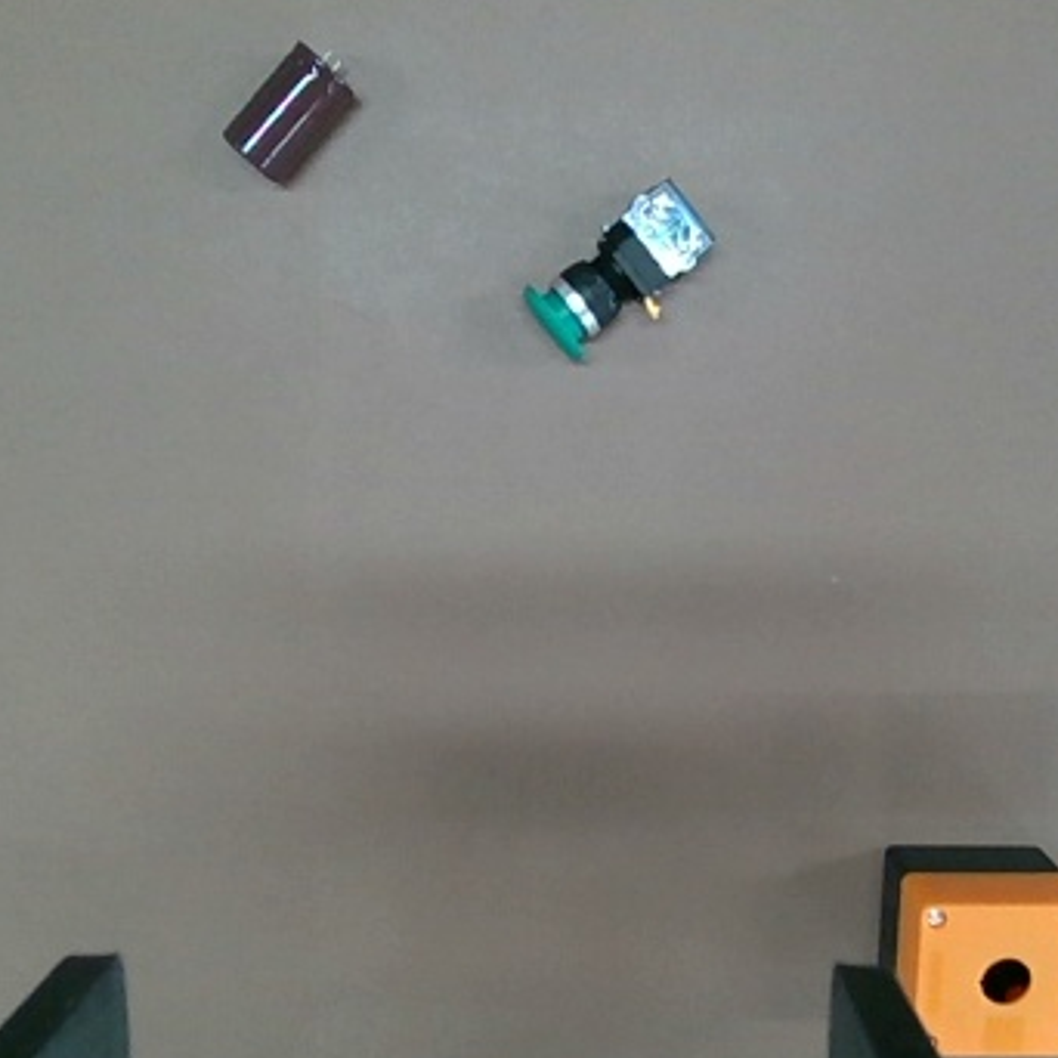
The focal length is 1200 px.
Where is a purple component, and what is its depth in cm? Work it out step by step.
Location: (301, 100)
Opposite edges: (251, 160), (336, 61)
Apparent size = sqrt((336 - 251)**2 + (160 - 61)**2) = 130 px
True size ~ 5.3 cm
Depth = focal length * true size / apparent size = 1200 * 5.3 / 130 = 48.9 cm
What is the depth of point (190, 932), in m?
0.578
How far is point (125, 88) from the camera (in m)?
0.511
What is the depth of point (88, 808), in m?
0.567
